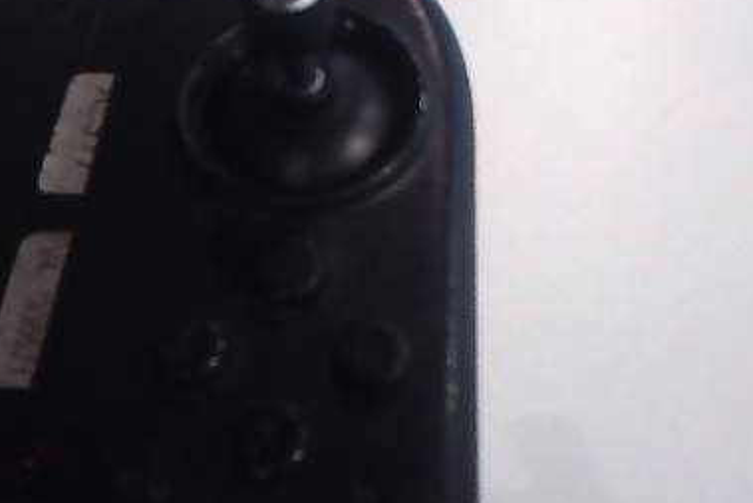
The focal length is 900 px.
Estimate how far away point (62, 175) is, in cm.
11.3
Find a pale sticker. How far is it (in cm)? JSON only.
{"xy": [16, 346], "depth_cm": 10.1}
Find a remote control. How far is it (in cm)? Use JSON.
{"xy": [96, 253], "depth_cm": 9.8}
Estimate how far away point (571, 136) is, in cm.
14.5
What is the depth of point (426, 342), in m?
0.088
